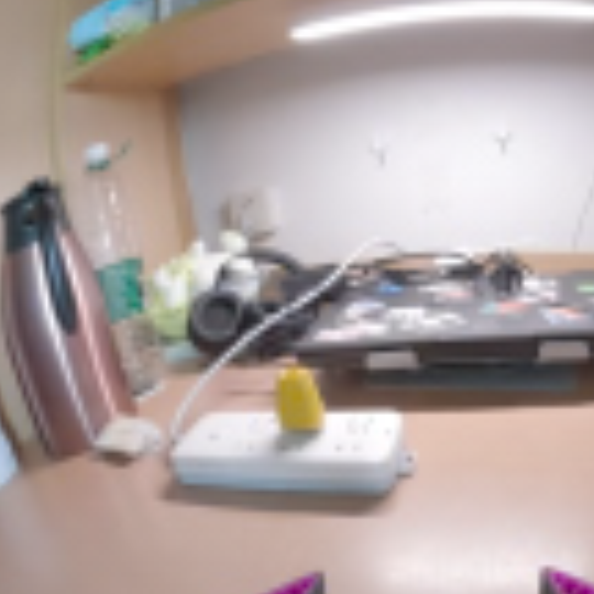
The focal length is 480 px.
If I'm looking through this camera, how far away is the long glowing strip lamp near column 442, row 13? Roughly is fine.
0.49 m
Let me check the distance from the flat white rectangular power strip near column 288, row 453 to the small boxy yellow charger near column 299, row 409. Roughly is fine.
0.03 m
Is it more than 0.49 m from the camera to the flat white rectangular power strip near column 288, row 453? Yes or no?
No
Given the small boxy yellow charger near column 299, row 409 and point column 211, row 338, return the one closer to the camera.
The small boxy yellow charger near column 299, row 409
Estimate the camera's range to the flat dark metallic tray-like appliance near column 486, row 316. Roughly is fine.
0.44 m
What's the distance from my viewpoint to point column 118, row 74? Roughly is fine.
0.63 m
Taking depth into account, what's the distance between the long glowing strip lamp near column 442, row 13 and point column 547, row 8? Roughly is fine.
0.12 m
